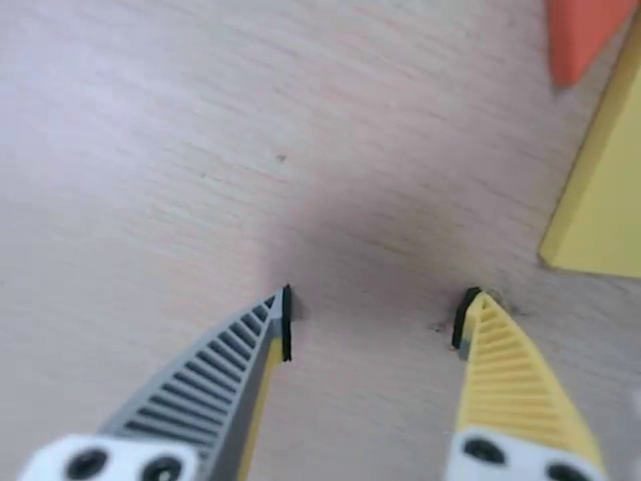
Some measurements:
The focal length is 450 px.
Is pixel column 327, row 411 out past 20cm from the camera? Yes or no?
No
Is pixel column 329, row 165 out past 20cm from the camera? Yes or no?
No
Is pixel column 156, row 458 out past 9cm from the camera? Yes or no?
No
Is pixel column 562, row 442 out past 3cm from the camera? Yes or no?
Yes
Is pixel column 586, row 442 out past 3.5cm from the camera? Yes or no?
Yes
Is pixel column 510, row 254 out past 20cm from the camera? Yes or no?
No
